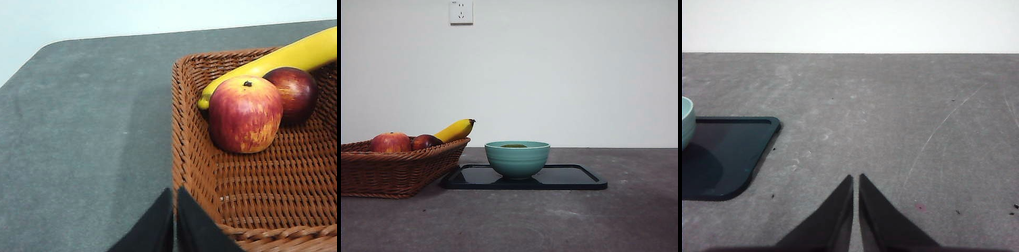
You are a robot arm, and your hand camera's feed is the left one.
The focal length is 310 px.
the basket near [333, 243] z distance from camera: 6.6 inches
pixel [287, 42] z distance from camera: 23.1 inches
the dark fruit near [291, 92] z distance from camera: 12.1 inches
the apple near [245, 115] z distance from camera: 10.7 inches
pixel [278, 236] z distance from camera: 6.7 inches
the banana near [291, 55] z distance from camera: 13.7 inches
